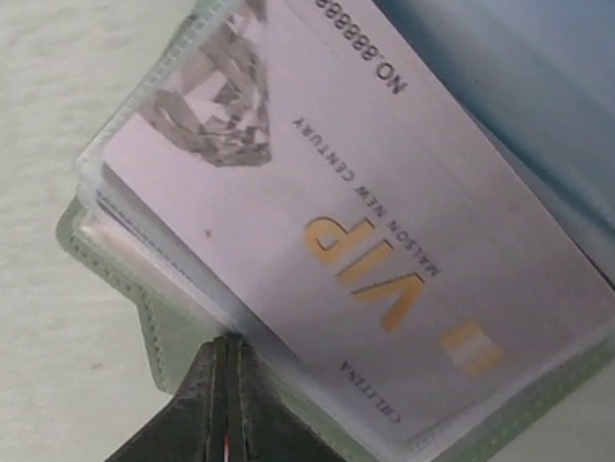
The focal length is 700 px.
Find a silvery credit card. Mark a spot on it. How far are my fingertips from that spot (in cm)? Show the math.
Where the fingertips would meet: pixel (226, 356), depth ≈ 14.9 cm
Silvery credit card: pixel (311, 166), depth ≈ 12.4 cm
Ahead = object depth - fingertip depth = 12.4 - 14.9 = -2.5 cm
Right of the fingertips ≈ 1.5 cm
Down from the fingertips ≈ -3.6 cm
Distance = √(ahead² + right² + down²) = √((-2.5)² + 1.5² + (-3.6)²) = 4.6 cm
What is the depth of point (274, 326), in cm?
13.9
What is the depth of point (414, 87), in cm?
11.7
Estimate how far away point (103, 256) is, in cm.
15.5
